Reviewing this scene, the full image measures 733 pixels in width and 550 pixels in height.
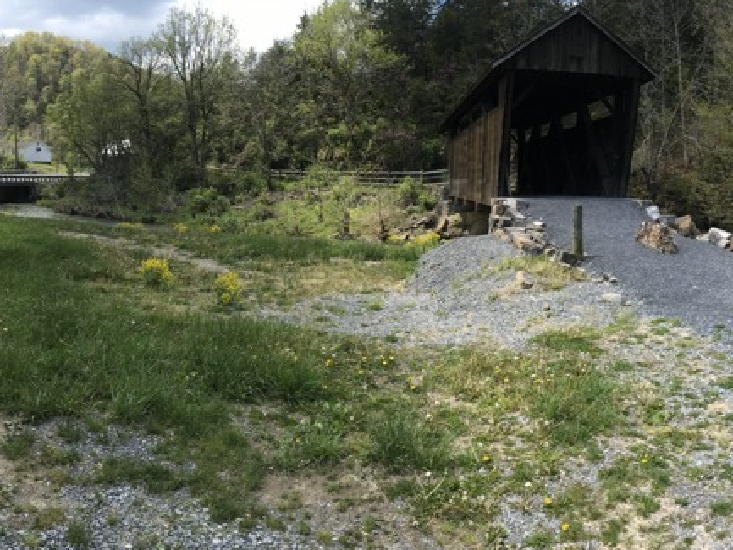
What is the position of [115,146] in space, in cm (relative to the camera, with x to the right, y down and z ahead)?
(-1664, -861, 4825)

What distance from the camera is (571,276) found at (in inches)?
510

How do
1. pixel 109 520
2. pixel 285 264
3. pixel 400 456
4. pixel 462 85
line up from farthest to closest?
pixel 462 85, pixel 285 264, pixel 400 456, pixel 109 520

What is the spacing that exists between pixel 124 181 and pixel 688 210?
32.4 m

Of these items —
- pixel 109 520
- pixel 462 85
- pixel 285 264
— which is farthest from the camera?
pixel 462 85

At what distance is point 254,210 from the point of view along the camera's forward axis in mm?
39498

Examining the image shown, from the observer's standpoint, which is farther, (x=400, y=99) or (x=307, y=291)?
(x=400, y=99)

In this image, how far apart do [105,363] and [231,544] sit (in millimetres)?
3423

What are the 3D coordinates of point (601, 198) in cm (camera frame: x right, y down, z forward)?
(666, -215, 1941)

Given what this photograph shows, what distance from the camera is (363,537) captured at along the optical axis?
5.31 m

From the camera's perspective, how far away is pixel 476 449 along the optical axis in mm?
6454

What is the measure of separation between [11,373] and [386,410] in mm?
3811

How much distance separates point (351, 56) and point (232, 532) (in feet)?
135

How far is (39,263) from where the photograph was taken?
13785 millimetres

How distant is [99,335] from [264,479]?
3.72m

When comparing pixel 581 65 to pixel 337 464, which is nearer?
pixel 337 464

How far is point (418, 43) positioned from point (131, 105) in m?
19.6

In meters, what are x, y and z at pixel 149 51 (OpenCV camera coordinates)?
(-14.36, -14.93, 47.97)

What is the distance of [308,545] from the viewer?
5168 mm

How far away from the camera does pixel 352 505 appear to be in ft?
18.7

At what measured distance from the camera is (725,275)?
1246 centimetres

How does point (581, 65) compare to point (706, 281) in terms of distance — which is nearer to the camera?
point (706, 281)

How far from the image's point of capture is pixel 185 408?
695 centimetres
